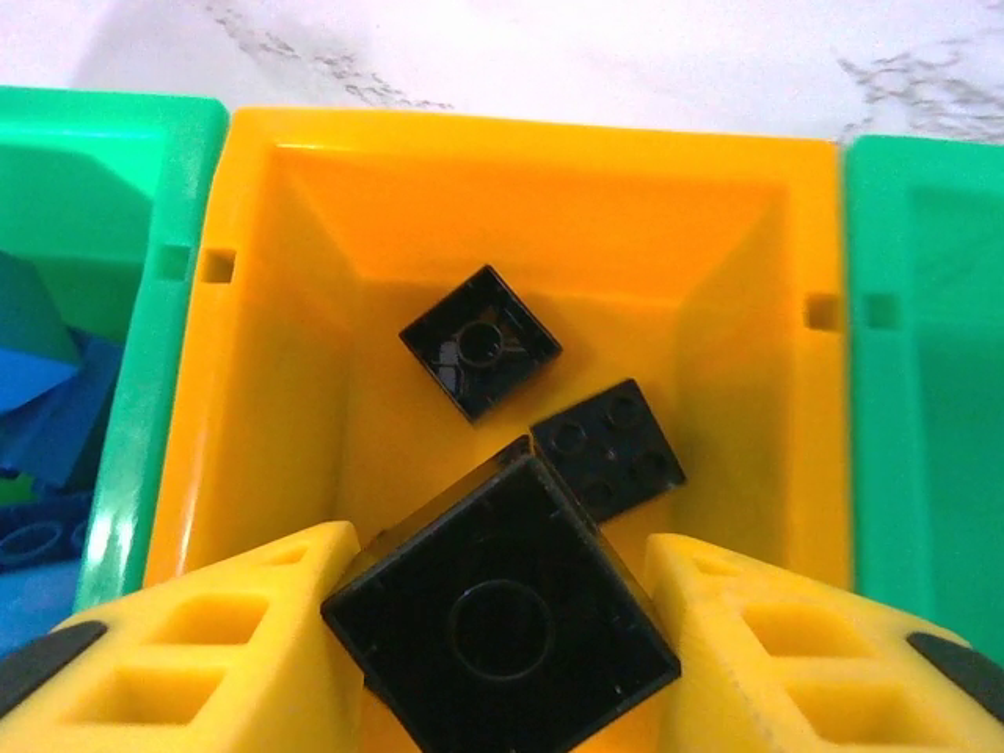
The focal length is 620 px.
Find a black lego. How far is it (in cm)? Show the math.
Location: (505, 604)
Endpoints: (387, 705), (609, 550)
Size in the image = sqrt((609 - 387)^2 + (705 - 550)^2) = 271 px
True size: about 3.3 cm
Depth = focal length * true size / size in the image = 620 * 3.3 / 271 = 7.5 cm
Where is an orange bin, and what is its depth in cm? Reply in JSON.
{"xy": [291, 330], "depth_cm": 13.7}
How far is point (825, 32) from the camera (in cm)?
20.8
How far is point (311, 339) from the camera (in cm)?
15.1
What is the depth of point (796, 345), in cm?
11.2
